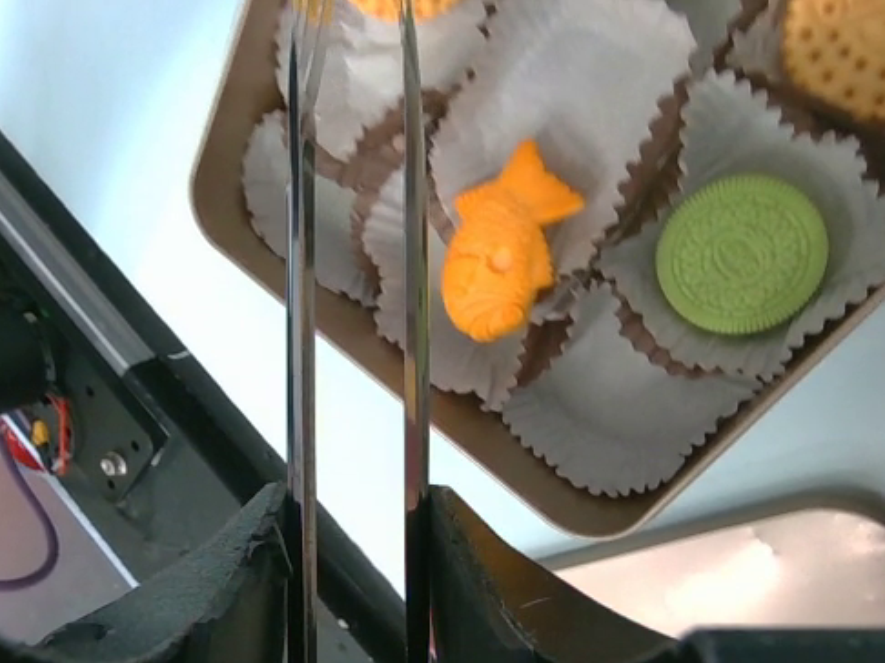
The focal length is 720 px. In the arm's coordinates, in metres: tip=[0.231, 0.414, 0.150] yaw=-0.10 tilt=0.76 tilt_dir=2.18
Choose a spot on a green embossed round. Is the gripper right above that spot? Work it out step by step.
Green embossed round: at (743, 254)
Where the gripper would land: (522, 374)
Error right in the image ≈ 0.056 m
Error up in the image ≈ 0.040 m
Image right, in the arm's axes = (cos(yaw), sin(yaw)) = (cos(-0.10), sin(-0.10)) = (0.995, -0.100)
Image up, in the arm's axes = (-sin(yaw), cos(yaw)) = (0.100, 0.995)
Move = error right × image right + error up × image up = 0.056 × (0.995, -0.100) + 0.040 × (0.100, 0.995) = (0.060, 0.034) m
Target = tip + move = (0.231, 0.414) + (0.060, 0.034) = (0.291, 0.448) m
Length of the move = √(0.060² + 0.034²) = 0.069 m
Lined up (within 0.02 m)? 0.069 ≥ 0.02, so no
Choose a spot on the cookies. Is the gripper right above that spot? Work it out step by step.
Cookies: at (505, 241)
Where the gripper would land: (522, 374)
Error right in the image ≈ -0.010 m
Error up in the image ≈ 0.040 m
Image right, in the arm's axes = (cos(yaw), sin(yaw)) = (cos(-0.10), sin(-0.10)) = (0.995, -0.100)
Image up, in the arm's axes = (-sin(yaw), cos(yaw)) = (0.100, 0.995)
Move = error right × image right + error up × image up = -0.010 × (0.995, -0.100) + 0.040 × (0.100, 0.995) = (-0.006, 0.041) m
Target = tip + move = (0.231, 0.414) + (-0.006, 0.041) = (0.225, 0.455) m
Length of the move = √((-0.006)² + 0.041²) = 0.041 m
Lined up (within 0.02 m)? 0.041 ≥ 0.02, so no
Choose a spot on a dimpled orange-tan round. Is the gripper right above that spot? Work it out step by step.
Dimpled orange-tan round: at (867, 39)
Where the gripper would land: (522, 374)
Error right in the image ≈ 0.075 m
Error up in the image ≈ 0.092 m
Image right, in the arm's axes = (cos(yaw), sin(yaw)) = (cos(-0.10), sin(-0.10)) = (0.995, -0.100)
Image up, in the arm's axes = (-sin(yaw), cos(yaw)) = (0.100, 0.995)
Move = error right × image right + error up × image up = 0.075 × (0.995, -0.100) + 0.092 × (0.100, 0.995) = (0.084, 0.084) m
Target = tip + move = (0.231, 0.414) + (0.084, 0.084) = (0.315, 0.498) m
Length of the move = √(0.084² + 0.084²) = 0.119 m
Lined up (within 0.02 m)? 0.119 ≥ 0.02, so no
